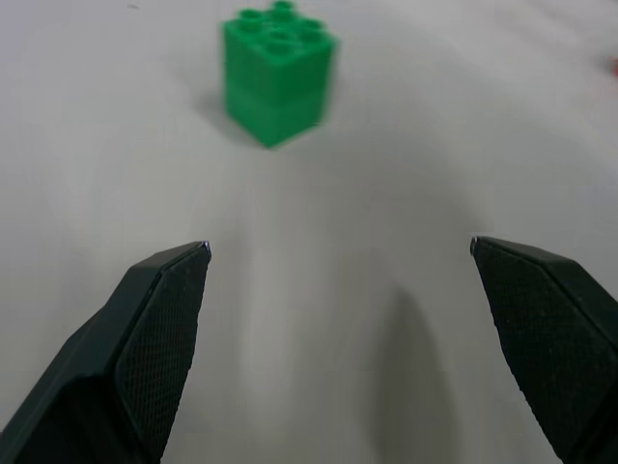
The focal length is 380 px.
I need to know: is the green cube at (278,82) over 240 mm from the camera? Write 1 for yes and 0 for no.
0
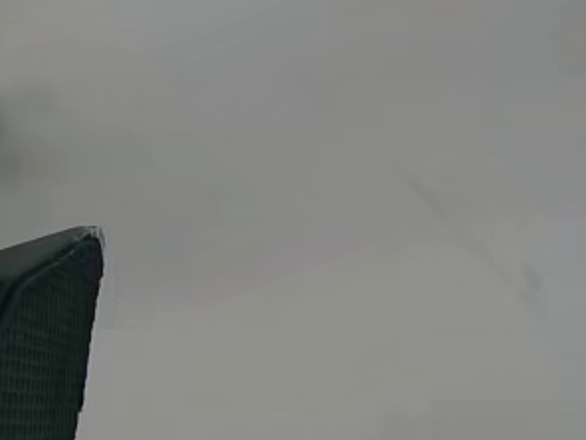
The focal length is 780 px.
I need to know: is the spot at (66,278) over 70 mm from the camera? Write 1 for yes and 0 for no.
1
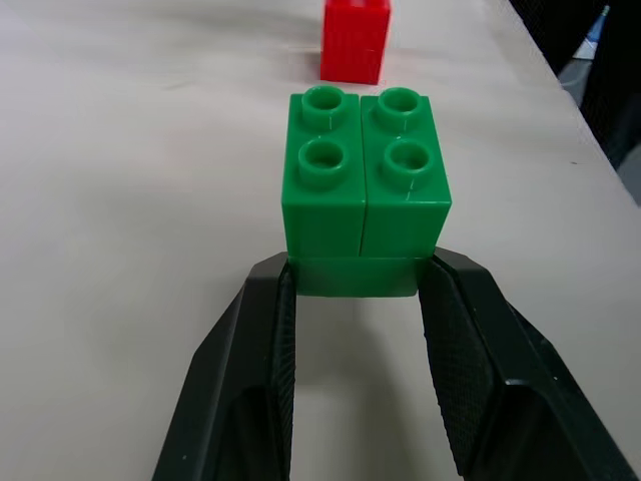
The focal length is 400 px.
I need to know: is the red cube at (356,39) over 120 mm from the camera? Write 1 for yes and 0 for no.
1
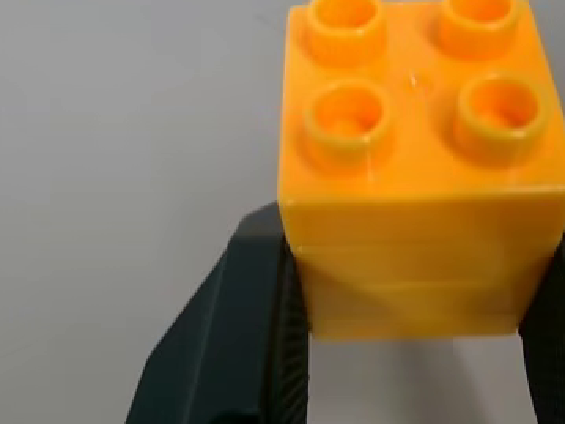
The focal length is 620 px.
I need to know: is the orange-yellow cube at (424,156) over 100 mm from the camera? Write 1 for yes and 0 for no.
0
